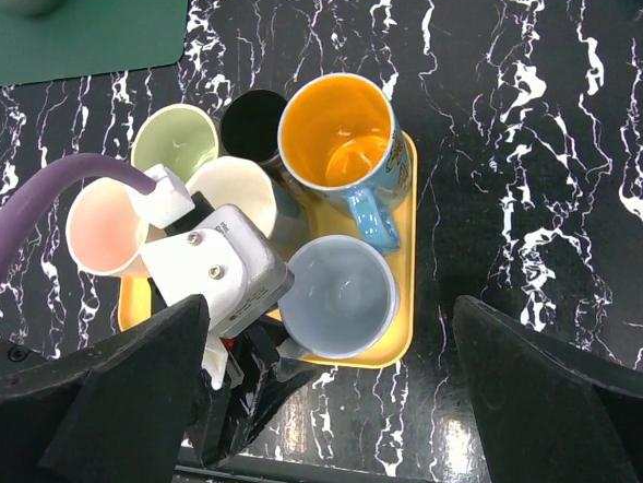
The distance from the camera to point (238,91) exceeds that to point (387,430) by 4 inches.
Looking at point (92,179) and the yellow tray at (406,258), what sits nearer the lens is the yellow tray at (406,258).
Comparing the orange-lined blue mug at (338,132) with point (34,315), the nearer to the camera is the orange-lined blue mug at (338,132).
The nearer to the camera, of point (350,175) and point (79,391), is point (79,391).
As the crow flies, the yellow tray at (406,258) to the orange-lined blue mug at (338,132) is 5 inches.
